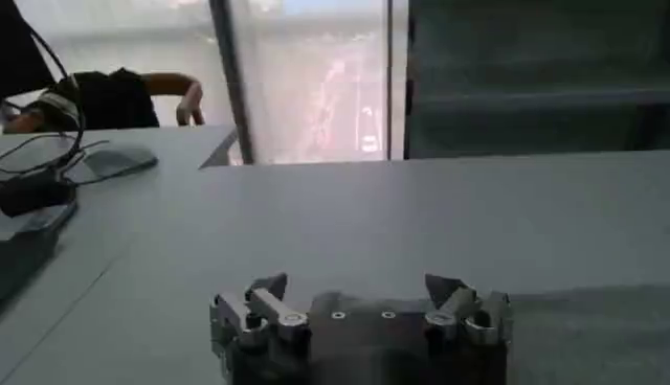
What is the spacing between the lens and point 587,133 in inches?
52.39

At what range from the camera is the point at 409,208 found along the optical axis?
374 mm

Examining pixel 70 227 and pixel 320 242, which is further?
pixel 70 227

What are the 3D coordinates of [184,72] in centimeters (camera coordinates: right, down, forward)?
(-69.9, -57.4, 158.8)

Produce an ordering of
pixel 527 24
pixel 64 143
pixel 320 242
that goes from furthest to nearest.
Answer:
pixel 527 24, pixel 64 143, pixel 320 242

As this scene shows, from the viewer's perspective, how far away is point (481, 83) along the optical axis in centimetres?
103.5

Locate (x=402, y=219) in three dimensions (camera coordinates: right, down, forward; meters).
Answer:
(0.069, 0.023, 0.358)

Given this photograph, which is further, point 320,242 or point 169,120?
point 169,120

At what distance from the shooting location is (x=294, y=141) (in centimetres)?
170.8

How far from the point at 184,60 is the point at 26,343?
5.130 feet

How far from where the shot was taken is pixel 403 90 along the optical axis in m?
0.858

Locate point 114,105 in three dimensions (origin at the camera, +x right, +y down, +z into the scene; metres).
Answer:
(-0.881, -0.365, 1.363)

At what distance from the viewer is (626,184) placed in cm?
38.5

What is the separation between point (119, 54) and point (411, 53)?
4.690 ft

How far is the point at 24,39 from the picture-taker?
2.031 ft

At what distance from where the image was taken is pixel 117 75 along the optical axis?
138.5cm

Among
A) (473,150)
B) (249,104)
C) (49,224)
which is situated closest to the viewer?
(49,224)

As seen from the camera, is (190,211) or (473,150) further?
(473,150)

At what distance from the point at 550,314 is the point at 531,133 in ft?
4.280

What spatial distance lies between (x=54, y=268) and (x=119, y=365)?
0.163 m

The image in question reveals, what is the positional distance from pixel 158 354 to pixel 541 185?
41.2 centimetres

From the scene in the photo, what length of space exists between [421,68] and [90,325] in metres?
1.241

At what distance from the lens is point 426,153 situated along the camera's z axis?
4.637 ft
